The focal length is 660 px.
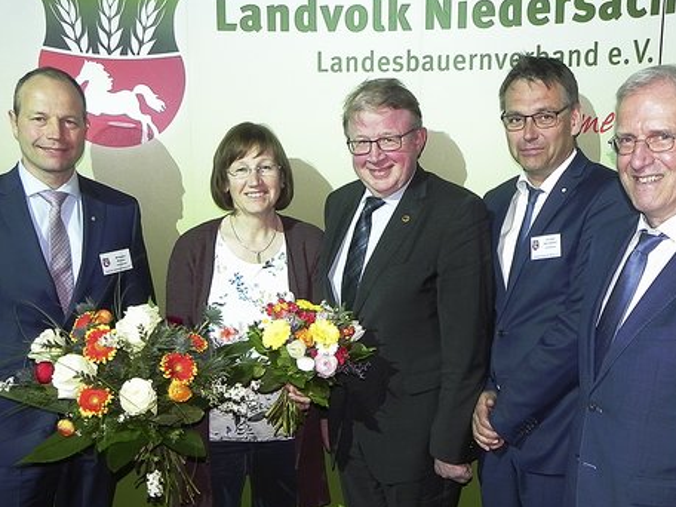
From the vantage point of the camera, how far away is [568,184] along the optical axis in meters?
2.36

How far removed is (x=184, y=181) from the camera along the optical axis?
3.52 metres

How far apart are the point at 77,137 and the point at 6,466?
1317 mm

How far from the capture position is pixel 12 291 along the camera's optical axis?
102 inches

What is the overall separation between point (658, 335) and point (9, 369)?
232 cm

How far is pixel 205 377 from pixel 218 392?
0.24ft

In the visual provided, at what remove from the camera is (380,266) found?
2.36m

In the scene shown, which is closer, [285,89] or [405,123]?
[405,123]

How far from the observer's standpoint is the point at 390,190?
247 centimetres

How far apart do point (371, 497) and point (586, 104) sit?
2.07 metres

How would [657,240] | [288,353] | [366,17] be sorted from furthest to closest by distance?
1. [366,17]
2. [288,353]
3. [657,240]

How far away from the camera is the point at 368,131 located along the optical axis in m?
2.40

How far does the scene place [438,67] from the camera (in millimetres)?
3282

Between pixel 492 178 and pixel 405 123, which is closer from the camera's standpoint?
pixel 405 123

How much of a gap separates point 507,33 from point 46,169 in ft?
7.11

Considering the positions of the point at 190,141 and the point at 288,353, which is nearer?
the point at 288,353

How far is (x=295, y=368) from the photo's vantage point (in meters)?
2.21

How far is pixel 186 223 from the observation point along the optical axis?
357 centimetres

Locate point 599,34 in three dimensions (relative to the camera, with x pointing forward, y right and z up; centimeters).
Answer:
(306, 124, 104)

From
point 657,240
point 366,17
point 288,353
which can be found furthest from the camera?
point 366,17

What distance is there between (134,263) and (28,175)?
1.74 ft

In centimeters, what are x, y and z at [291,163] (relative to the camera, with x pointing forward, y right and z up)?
(348, -24, 47)

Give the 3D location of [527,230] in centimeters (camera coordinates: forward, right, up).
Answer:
(238, 69, 8)
